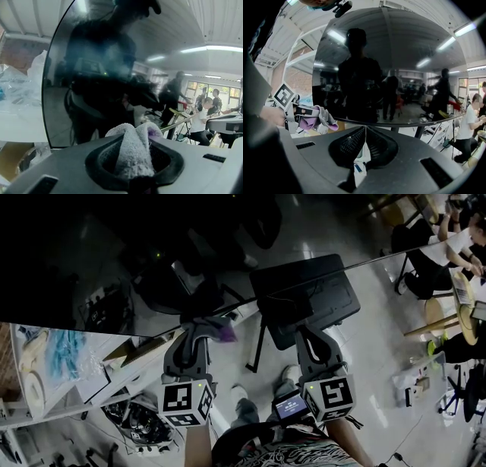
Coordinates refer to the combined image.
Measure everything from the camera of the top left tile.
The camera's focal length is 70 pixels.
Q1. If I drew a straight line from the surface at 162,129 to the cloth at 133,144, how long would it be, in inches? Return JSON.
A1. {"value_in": 6.4}

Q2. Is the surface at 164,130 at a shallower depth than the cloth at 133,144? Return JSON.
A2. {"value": false}

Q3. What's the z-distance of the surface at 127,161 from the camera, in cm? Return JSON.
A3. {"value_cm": 6.0}

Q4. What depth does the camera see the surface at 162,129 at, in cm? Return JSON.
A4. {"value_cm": 18.5}

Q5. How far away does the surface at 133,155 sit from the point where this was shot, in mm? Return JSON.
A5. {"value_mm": 61}

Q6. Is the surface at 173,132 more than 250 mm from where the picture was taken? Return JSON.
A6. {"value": true}

